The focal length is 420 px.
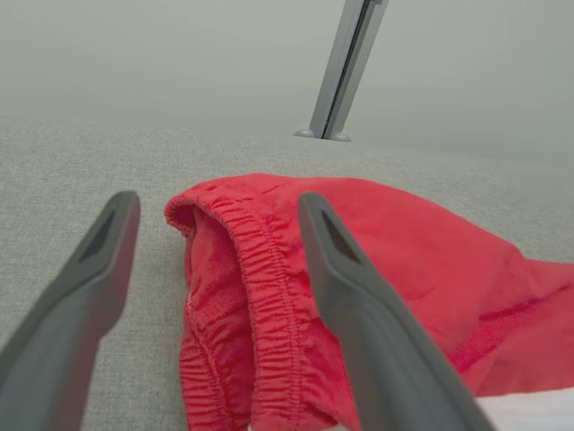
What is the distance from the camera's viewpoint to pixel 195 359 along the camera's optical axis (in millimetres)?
177

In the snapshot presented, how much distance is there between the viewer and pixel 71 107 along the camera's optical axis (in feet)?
2.139

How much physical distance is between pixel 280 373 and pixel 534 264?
214mm

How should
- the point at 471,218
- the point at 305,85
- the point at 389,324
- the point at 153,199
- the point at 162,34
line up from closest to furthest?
the point at 389,324, the point at 153,199, the point at 471,218, the point at 162,34, the point at 305,85

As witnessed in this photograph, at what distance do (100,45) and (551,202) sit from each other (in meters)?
0.625

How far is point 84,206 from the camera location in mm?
270

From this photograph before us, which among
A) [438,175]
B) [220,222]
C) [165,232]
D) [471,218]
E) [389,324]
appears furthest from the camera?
[438,175]

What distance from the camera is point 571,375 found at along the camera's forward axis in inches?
9.56

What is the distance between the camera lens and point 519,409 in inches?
8.72

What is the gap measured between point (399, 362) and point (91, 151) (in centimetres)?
32.9

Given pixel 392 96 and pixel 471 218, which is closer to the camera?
pixel 471 218

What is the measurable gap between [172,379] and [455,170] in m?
0.361

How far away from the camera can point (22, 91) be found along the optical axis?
62.5 centimetres

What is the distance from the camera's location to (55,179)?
0.287 meters

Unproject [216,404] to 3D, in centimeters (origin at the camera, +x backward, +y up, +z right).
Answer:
(-17.0, -7.5, -2.8)

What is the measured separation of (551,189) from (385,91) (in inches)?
14.05

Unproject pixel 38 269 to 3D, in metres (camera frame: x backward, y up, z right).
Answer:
(-0.220, -0.031, -0.138)

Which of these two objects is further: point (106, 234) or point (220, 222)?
point (220, 222)

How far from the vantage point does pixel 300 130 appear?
760 mm

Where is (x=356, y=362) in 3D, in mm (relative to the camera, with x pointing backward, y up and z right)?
(-76, -25, 12)

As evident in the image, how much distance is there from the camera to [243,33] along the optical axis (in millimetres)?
636

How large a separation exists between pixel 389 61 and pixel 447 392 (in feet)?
2.382

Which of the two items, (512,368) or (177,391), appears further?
(512,368)
